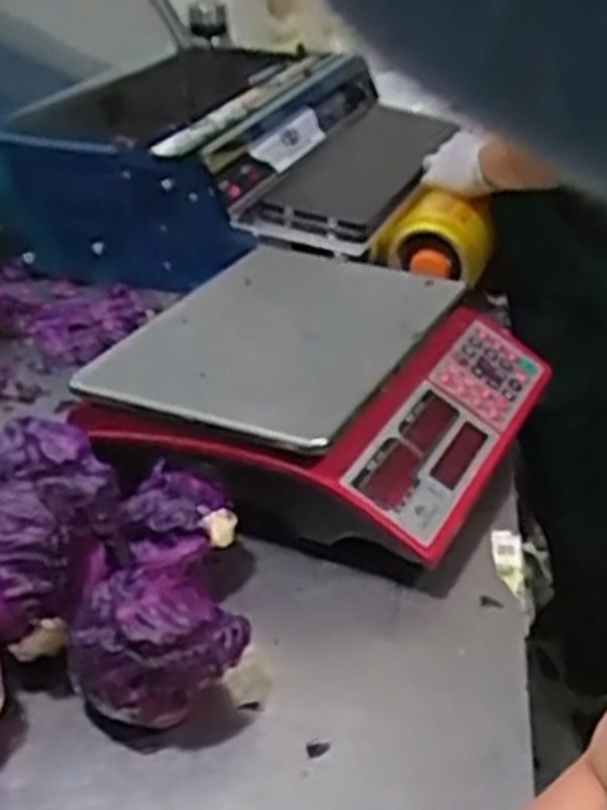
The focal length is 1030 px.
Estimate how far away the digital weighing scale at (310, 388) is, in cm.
86.8
